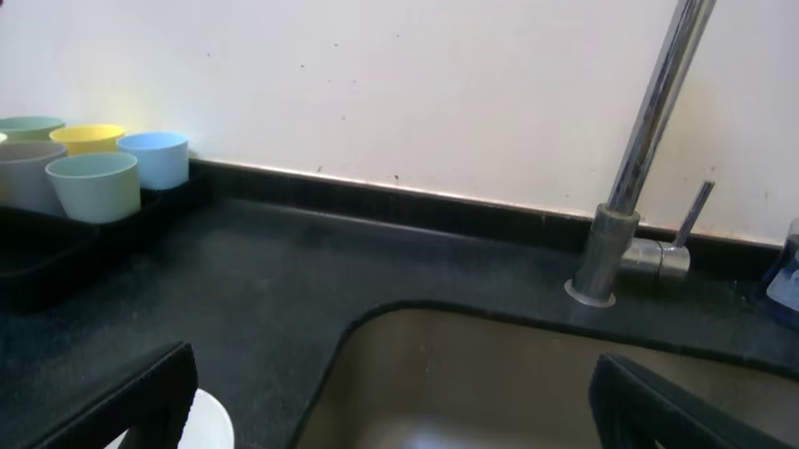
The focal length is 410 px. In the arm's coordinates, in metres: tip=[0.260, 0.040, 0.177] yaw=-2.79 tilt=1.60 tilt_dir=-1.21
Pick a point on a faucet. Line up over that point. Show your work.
Faucet: at (614, 251)
Spot straight below the gripper: below the picture
Gap right in the picture: about 0.201 m
Gap up in the picture: about 0.255 m
Picture right, in the arm's axes = (cos(yaw), sin(yaw)) = (cos(-2.79), sin(-2.79)) = (-0.939, -0.344)
Picture up, in the arm's axes = (-sin(yaw), cos(yaw)) = (0.344, -0.939)
Move = gap right * picture right + gap up * picture up = 0.201 * (-0.939, -0.344) + 0.255 * (0.344, -0.939) = (-0.101, -0.309) m
Target = tip + move = (0.260, 0.040) + (-0.101, -0.309) = (0.159, -0.269) m
Length of the move = sqrt((-0.101)^2 + (-0.309)^2) = 0.325 m
Lined up before the move (within 0.02 m)? 0.325 >= 0.02, so no
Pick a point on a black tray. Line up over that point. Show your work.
Black tray: at (90, 250)
Spot straight below the gripper: below the picture
Gap right in the picture: about -0.270 m
Gap up in the picture: about 0.230 m
Picture right, in the arm's axes = (cos(yaw), sin(yaw)) = (cos(-2.79), sin(-2.79)) = (-0.939, -0.344)
Picture up, in the arm's axes = (-sin(yaw), cos(yaw)) = (0.344, -0.939)
Move = gap right * picture right + gap up * picture up = -0.270 * (-0.939, -0.344) + 0.230 * (0.344, -0.939) = (0.333, -0.123) m
Target = tip + move = (0.260, 0.040) + (0.333, -0.123) = (0.593, -0.083) m
Length of the move = sqrt(0.333^2 + (-0.123)^2) = 0.355 m
Lined up before the move (within 0.02 m)? 0.355 >= 0.02, so no
